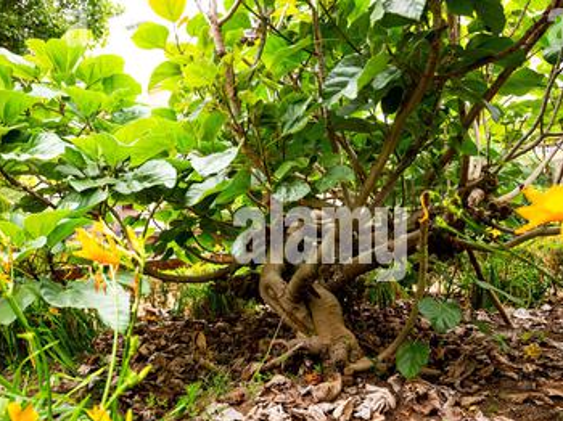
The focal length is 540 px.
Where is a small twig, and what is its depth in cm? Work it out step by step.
Pixel: (489, 291)
Edge pixels: (467, 248), (510, 326)
Size in the image = sqrt((510 - 467)^2 + (326 - 248)^2) = 89 px
Real size ≈ 42.1 cm
Depth = focal length * real size / size in the image = 540 * 42.1 / 89 = 255.4 cm
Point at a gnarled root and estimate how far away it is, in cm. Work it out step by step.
Pixel: (309, 320)
Edge pixels: (263, 270), (348, 362)
Size in the image = sqrt((348 - 263)^2 + (362 - 270)^2) = 125 px
Real size ≈ 52.4 cm
Depth = focal length * real size / size in the image = 540 * 52.4 / 125 = 226.4 cm
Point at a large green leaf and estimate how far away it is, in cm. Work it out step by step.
Pixel: (92, 299)
Edge pixels: (41, 286), (129, 310)
Size in the image = sqrt((129 - 41)^2 + (310 - 286)^2) = 91 px
Real size ≈ 24.0 cm
Depth = focal length * real size / size in the image = 540 * 24.0 / 91 = 142.4 cm
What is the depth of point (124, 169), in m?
1.83
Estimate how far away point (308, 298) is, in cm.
233.1
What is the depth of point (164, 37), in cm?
180.7
